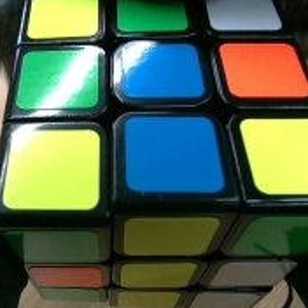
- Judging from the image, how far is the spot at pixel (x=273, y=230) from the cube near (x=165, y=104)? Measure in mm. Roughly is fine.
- 31 mm
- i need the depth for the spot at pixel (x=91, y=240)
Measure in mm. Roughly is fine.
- 69 mm
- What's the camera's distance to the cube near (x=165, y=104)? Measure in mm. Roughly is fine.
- 76 mm
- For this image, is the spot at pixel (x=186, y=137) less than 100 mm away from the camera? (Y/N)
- Y
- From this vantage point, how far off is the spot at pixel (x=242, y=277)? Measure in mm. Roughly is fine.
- 90 mm
